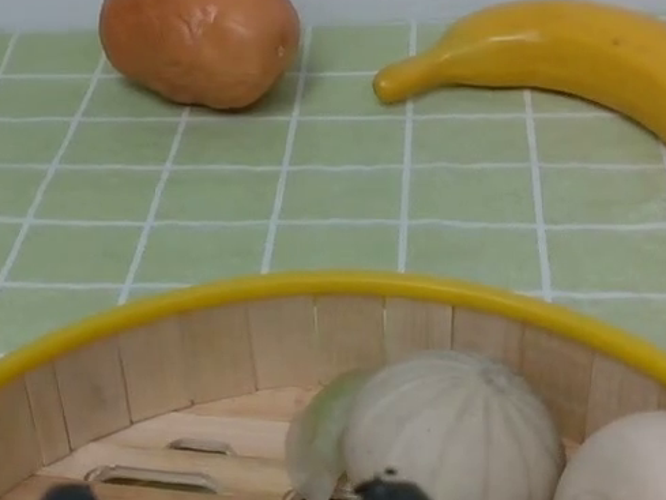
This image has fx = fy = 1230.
Along the viewing direction, how far away is the spot at pixel (198, 379)?
[A] 0.350 meters [B] 0.701 meters [C] 1.404 meters
Answer: A
Tell me how far into the scene the spot at pixel (470, 195) sits, measured from the camera.
[A] 0.442 meters [B] 0.740 meters
Answer: A
dist the spot at pixel (273, 61) to the spot at pixel (93, 282)?
[A] 0.124 meters [B] 0.085 meters
Answer: A
How much distance lies between the spot at pixel (470, 195) and the spot at pixel (0, 480), point to point?
[A] 0.348 meters [B] 0.200 meters
Answer: B
Which is further off, the spot at pixel (224, 124) or the spot at pixel (93, 282)?
[A] the spot at pixel (224, 124) [B] the spot at pixel (93, 282)
Answer: A
Depth-wise, which is further back, the spot at pixel (121, 30) or the spot at pixel (0, 480)?
[A] the spot at pixel (0, 480) [B] the spot at pixel (121, 30)
Answer: B
What's the range from the camera to the spot at pixel (273, 61)?
[A] 1.469 meters [B] 1.011 meters [C] 0.696 meters [D] 0.479 meters
Answer: D
Q: distance between the spot at pixel (224, 124) and the spot at pixel (121, 30)?
[A] 0.031 meters [B] 0.056 meters
Answer: B
